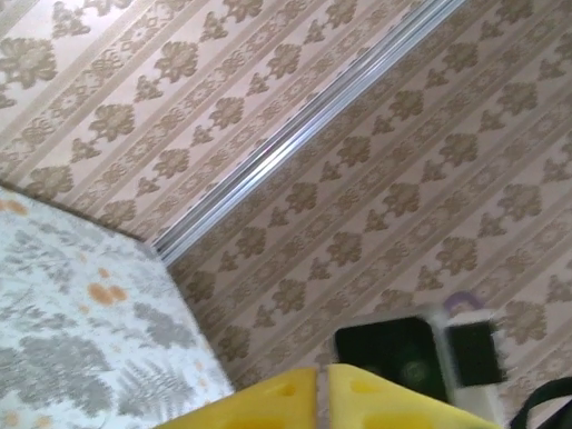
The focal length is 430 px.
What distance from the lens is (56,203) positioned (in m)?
0.724

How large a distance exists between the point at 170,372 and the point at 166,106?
1.344ft

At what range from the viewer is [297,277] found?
802 millimetres

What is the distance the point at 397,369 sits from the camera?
155 millimetres

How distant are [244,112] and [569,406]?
0.706 m

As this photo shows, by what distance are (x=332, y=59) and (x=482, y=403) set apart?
30.71 inches

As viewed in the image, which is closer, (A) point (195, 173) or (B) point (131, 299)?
(B) point (131, 299)

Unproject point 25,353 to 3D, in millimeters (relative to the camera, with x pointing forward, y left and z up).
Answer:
(437, 257, -138)

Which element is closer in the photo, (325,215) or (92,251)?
(92,251)

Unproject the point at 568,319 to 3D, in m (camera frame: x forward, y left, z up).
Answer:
(0.602, -0.415, -0.155)

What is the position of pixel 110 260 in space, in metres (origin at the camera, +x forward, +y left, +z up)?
(0.710, 0.280, -0.074)

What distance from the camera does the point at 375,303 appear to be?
0.726m

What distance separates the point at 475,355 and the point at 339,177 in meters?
0.702

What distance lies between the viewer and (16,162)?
0.640 m

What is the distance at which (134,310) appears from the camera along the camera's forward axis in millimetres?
654

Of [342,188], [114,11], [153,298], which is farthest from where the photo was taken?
[342,188]

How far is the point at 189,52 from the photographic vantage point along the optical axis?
66.8 centimetres

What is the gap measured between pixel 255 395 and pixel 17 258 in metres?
0.554

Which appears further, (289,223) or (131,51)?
(289,223)

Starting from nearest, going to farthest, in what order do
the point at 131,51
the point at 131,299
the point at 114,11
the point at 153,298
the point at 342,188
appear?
the point at 114,11 < the point at 131,51 < the point at 131,299 < the point at 153,298 < the point at 342,188

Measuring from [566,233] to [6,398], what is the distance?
738 millimetres

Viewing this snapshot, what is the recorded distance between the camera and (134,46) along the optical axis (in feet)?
2.027

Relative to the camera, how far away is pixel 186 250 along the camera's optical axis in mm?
926
